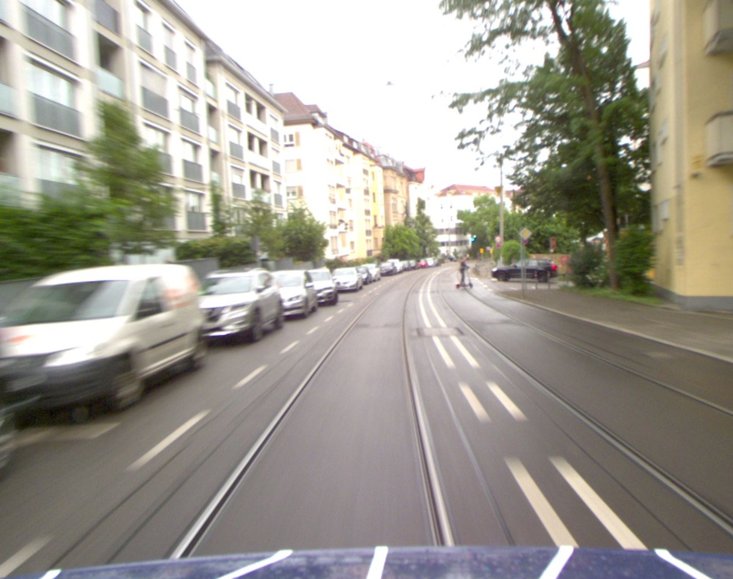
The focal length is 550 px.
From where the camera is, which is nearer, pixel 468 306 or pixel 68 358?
pixel 68 358

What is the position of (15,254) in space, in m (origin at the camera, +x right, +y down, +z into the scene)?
(-8.30, -0.83, 13.20)

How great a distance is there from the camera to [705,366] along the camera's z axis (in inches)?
339

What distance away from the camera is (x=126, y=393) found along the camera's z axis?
6704 millimetres

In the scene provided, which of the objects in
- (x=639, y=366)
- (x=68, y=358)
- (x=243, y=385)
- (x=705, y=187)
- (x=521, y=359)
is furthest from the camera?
(x=705, y=187)

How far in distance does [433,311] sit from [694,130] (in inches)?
394

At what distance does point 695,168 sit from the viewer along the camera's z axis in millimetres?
14295

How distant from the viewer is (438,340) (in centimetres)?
1270

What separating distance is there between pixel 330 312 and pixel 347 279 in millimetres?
11908

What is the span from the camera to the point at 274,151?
155ft

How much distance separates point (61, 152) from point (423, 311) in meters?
13.9

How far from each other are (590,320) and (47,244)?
46.2 feet

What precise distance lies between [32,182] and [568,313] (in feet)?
57.8

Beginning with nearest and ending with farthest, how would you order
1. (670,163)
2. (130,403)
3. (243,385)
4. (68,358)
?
1. (68,358)
2. (130,403)
3. (243,385)
4. (670,163)

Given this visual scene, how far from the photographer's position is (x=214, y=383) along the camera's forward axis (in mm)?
8672

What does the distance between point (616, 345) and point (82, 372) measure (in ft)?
32.2

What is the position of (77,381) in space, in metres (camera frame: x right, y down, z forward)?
(-3.10, 0.98, 6.01)

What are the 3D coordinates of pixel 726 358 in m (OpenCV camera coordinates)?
(6.08, 1.16, 9.07)

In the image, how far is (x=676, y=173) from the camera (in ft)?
55.0

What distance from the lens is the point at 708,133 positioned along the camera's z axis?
14044 mm

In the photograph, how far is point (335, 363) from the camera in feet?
32.4

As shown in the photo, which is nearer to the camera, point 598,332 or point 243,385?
point 243,385

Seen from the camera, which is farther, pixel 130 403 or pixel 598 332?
pixel 598 332
